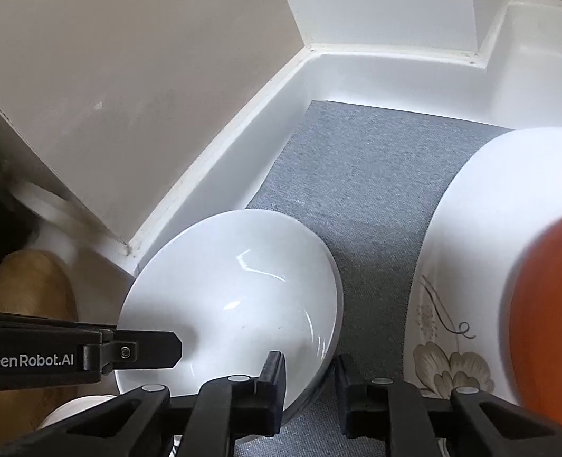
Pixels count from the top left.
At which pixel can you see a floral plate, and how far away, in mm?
<521, 178>, 185 millimetres
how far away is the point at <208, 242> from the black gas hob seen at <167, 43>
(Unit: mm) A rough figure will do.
I don't see any black gas hob in this image.
